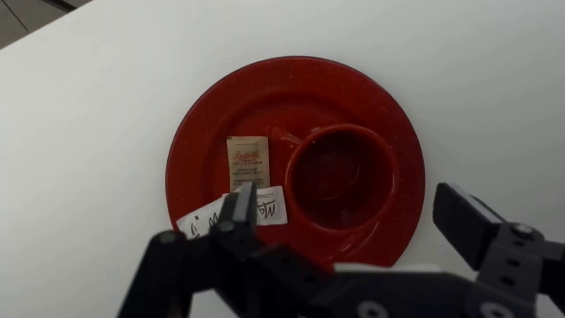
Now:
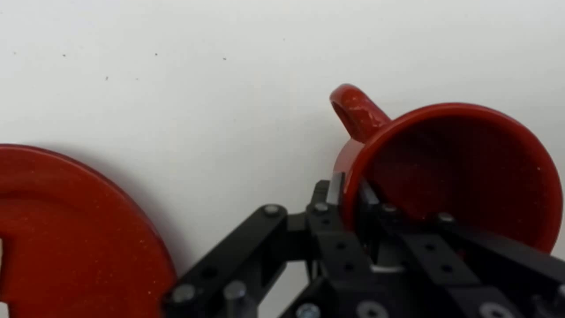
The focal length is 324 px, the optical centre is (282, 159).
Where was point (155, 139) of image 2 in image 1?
[365, 36]
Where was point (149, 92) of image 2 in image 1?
[354, 0]
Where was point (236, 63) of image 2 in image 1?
out of view
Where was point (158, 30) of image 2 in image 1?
out of view
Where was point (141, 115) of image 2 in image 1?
[351, 19]
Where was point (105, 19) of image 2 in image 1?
out of view
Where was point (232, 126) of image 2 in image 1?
[422, 12]
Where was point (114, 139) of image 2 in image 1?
[333, 44]
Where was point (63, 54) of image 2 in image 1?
out of view
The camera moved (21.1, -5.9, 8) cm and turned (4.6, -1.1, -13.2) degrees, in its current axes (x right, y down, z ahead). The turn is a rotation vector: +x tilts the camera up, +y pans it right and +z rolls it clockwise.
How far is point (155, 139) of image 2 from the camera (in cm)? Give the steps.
Match in image 1: (365, 36)
Lens distortion: small
Corrected for the turn = (365, 36) rotated by (-4.6, 1.1, 13.2) degrees = (392, 86)
Disparity in x = 392 − 155 = 237 px
Pixels from centre = 392 − 282 = 110 px
Depth = (focal length × move right − pixels from centre × move ahead) / disparity = (324 × 21.1 − 110 × 8) / 237 = (6836.4 − 880) / 237 = 5956.4 / 237 = 25.1 cm
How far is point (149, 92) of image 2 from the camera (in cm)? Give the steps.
Match in image 1: (354, 0)
Lens distortion: small
Corrected for the turn = (354, 0) rotated by (-4.6, 1.1, 13.2) degrees = (389, 51)
Disparity in x = 389 − 149 = 240 px
Pixels from centre = 389 − 282 = 107 px
Depth = (focal length × move right − pixels from centre × move ahead) / disparity = (324 × 21.1 − 107 × 8) / 240 = (6836.4 − 856) / 240 = 5980.4 / 240 = 24.9 cm
